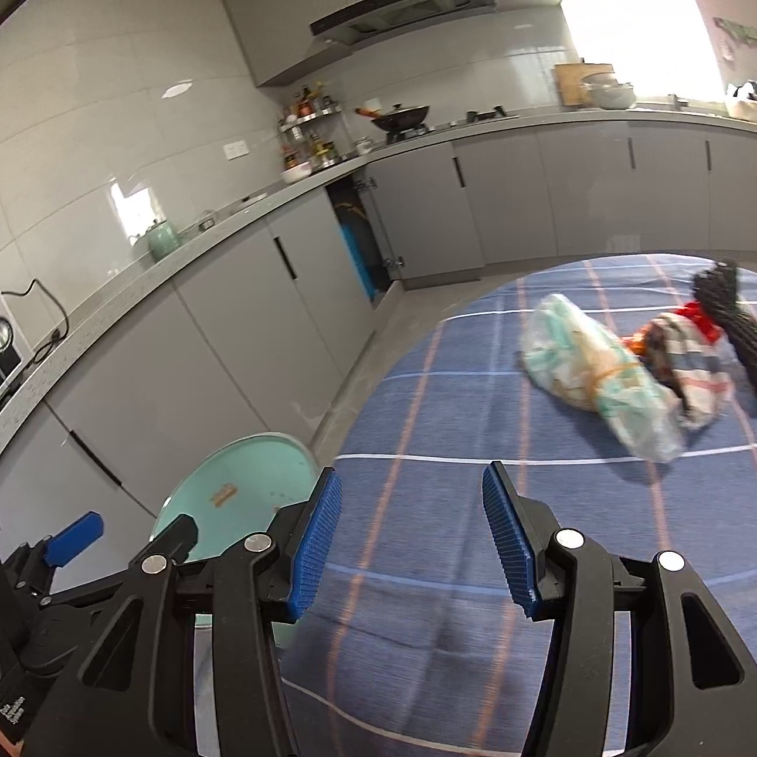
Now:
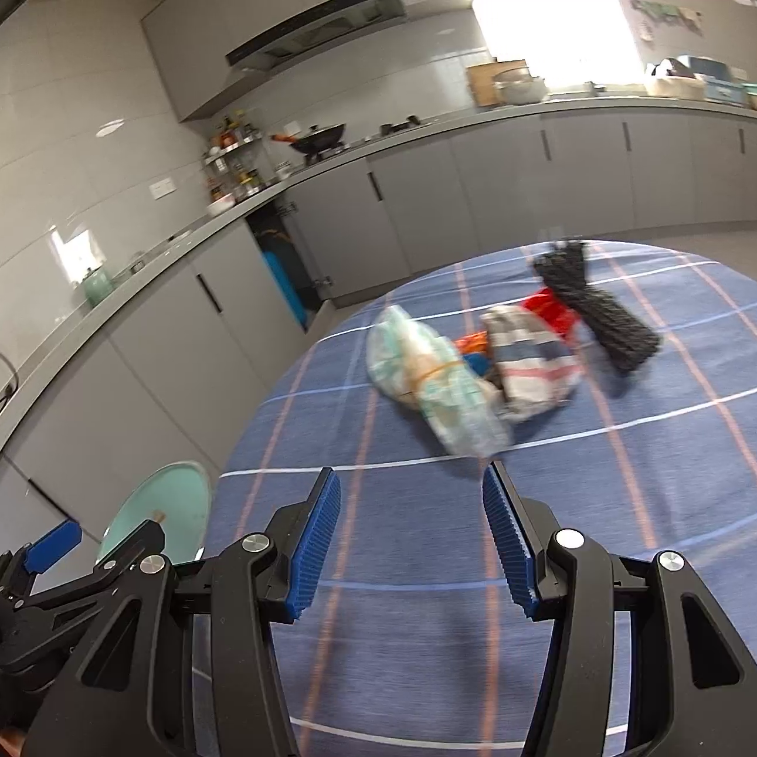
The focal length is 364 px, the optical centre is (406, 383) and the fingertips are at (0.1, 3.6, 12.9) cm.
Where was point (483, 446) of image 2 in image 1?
[669, 452]
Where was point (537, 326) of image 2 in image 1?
[701, 340]
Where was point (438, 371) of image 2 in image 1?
[618, 370]
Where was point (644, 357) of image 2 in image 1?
out of view
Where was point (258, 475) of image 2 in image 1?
[395, 461]
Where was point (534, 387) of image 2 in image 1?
[704, 399]
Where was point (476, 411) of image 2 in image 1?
[660, 416]
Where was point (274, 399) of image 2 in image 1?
[401, 375]
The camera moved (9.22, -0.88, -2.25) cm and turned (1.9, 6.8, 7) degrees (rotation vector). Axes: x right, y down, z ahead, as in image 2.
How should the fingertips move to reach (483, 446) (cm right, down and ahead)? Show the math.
In image 1: (669, 452)
Lens distortion: too large to triangulate
Depth ≈ 21.3 cm
Right of the camera = (x − centre x) × depth ÷ focal length = (483 − 406) × 21.3 ÷ 364 = 4.5 cm
Down from the camera = (y − centre y) × depth ÷ focal length = (446 − 383) × 21.3 ÷ 364 = 3.7 cm
From the fingertips = (right, down, depth) − fingertips = (4.5, 3.7, 21.3) − (0.1, 3.6, 12.9) = (4.4, 0.1, 8.4) cm
Between the fingers? no
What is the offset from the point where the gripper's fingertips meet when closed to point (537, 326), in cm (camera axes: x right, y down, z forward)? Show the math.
In image 1: (701, 340)
Lens distortion: too large to triangulate
Depth ≈ 24.7 cm
Right of the camera ≈ 9.4 cm
Down from the camera ≈ -4.0 cm
From the fingertips = (right, down, depth) − fingertips = (9.4, -4.0, 24.7) − (0.1, 3.6, 12.9) = (9.3, -7.6, 11.8) cm
Between the fingers? no
